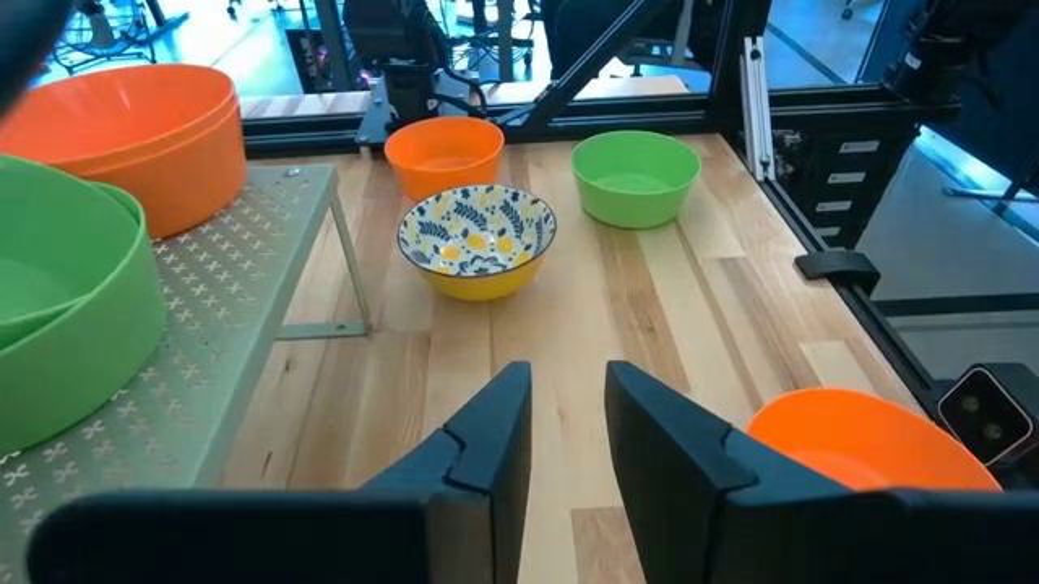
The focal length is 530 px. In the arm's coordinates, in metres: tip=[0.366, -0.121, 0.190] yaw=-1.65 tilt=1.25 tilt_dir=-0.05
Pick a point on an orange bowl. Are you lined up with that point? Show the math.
Orange bowl: at (841, 430)
Going straight down, the gripper lands: below the image
Offset right in the image ≈ 0.155 m
Offset up in the image ≈ 0.109 m
Image right, in the arm's axes = (cos(yaw), sin(yaw)) = (cos(-1.65), sin(-1.65)) = (-0.079, -0.997)
Image up, in the arm's axes = (-sin(yaw), cos(yaw)) = (0.997, -0.079)
Move = offset right × image right + offset up × image up = 0.155 × (-0.079, -0.997) + 0.109 × (0.997, -0.079) = (0.096, -0.163) m
Target = tip + move = (0.366, -0.121) + (0.096, -0.163) = (0.462, -0.284) m
Distance to move = √(0.096² + (-0.163)²) = 0.189 m
Lined up (within 0.02 m)? 0.189 ≥ 0.02, so no
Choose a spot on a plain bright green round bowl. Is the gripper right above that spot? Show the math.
Plain bright green round bowl: at (70, 364)
Going straight down, the gripper lands: below the image
Offset right in the image ≈ -0.152 m
Offset up in the image ≈ 0.038 m
Image right, in the arm's axes = (cos(yaw), sin(yaw)) = (cos(-1.65), sin(-1.65)) = (-0.079, -0.997)
Image up, in the arm's axes = (-sin(yaw), cos(yaw)) = (0.997, -0.079)
Move = offset right × image right + offset up × image up = -0.152 × (-0.079, -0.997) + 0.038 × (0.997, -0.079) = (0.050, 0.149) m
Target = tip + move = (0.366, -0.121) + (0.050, 0.149) = (0.416, 0.028) m
Distance to move = √(0.050² + 0.149²) = 0.157 m
Lined up (within 0.02 m)? 0.157 ≥ 0.02, so no
